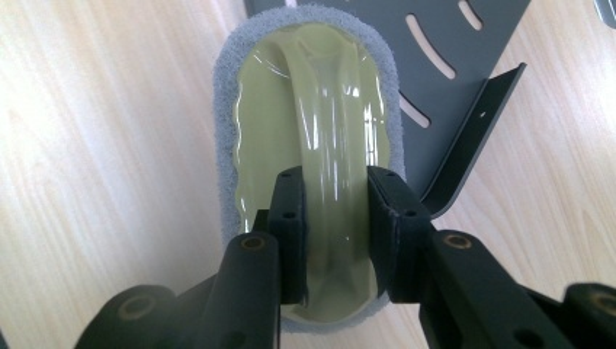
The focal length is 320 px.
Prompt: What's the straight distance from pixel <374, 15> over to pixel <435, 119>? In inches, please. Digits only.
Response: 3.4

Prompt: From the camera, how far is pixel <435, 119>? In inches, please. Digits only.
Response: 9.1

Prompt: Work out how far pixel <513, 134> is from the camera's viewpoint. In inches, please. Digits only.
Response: 9.4

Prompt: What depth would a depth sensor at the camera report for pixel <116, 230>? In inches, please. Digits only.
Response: 8.8

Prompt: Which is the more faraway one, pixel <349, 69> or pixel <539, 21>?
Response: pixel <539, 21>

